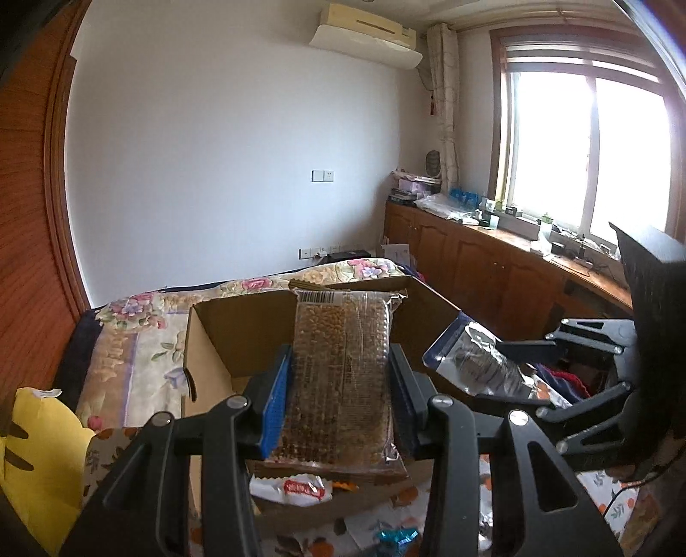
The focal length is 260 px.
The distance from the camera to pixel (497,425) is 0.07 meters.
Depth-wise, pixel (261,211) exceeds pixel (251,342) by 1.44 meters.
Ranking pixel (353,122) and pixel (240,130) by depth, the farther comes out as pixel (353,122).
As far as I can tell, pixel (513,191) is 1.56 meters from the camera.
Pixel (458,312) sits 0.30 meters from the camera.
Pixel (353,122) and pixel (513,191) sit about 1.31 meters from each other.
The Euclidean distance from pixel (497,425) to pixel (261,211) measures 1.88 meters.
